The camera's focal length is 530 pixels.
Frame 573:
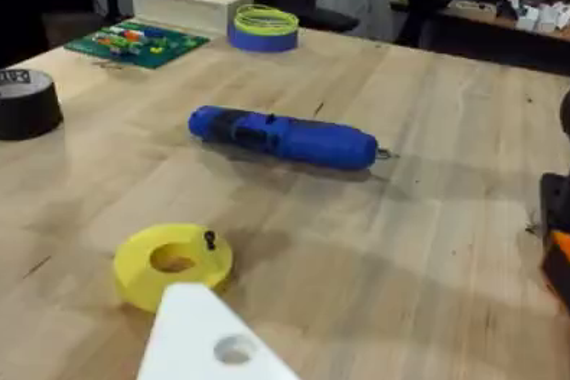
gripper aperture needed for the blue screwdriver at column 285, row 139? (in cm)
Approximately 4.4 cm
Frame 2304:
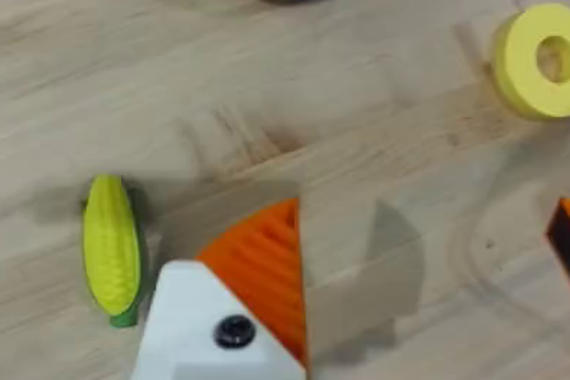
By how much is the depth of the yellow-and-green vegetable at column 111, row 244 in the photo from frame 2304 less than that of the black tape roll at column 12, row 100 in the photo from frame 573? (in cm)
23.0 cm
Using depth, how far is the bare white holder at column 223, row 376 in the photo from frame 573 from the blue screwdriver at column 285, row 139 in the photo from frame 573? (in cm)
Approximately 44.4 cm
